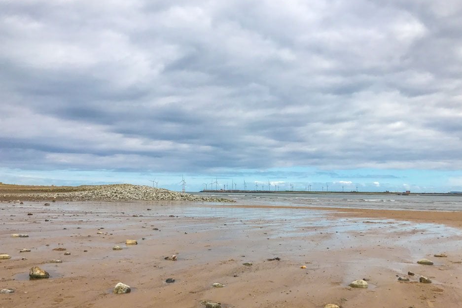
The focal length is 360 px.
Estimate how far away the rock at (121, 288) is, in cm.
673.0
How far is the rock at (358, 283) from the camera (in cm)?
743.8
